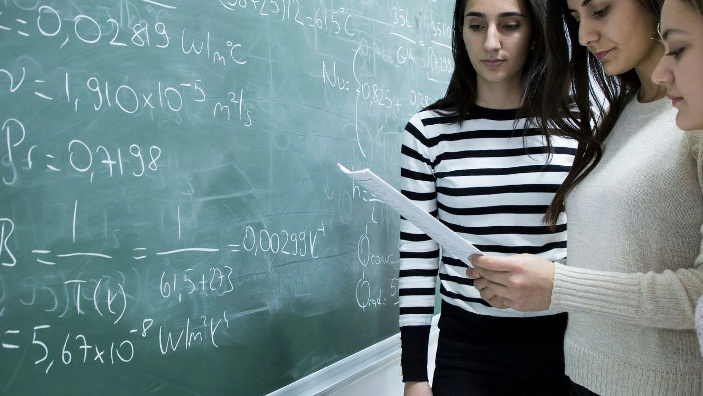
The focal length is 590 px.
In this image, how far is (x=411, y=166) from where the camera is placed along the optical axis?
1.44 meters

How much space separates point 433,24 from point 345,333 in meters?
1.07

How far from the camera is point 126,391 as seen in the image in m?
1.10

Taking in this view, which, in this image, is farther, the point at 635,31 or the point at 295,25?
the point at 295,25

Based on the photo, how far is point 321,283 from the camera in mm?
1506

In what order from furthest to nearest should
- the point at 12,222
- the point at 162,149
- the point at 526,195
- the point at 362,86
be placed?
the point at 362,86
the point at 526,195
the point at 162,149
the point at 12,222

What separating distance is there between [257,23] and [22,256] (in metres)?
0.67

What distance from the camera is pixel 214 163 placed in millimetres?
1222

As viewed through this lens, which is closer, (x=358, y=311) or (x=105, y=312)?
(x=105, y=312)

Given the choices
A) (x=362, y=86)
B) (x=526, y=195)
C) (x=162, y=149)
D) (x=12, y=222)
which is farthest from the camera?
(x=362, y=86)

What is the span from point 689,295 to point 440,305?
3.62 ft

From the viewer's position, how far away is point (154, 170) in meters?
1.12

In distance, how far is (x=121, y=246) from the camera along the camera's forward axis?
107 cm

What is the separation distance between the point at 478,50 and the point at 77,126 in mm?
907

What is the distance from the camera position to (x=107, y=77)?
105cm

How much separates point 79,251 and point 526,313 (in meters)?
0.93

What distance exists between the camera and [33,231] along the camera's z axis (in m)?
0.96

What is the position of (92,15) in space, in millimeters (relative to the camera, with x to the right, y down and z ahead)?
(-444, -313, 1024)

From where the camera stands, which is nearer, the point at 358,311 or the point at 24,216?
the point at 24,216

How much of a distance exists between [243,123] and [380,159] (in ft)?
1.79

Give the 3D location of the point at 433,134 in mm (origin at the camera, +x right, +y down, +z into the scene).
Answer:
(204, -157, 1451)

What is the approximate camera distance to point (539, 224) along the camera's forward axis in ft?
4.44

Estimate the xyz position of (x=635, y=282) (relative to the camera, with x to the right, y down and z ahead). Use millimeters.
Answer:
(459, 136, 945)
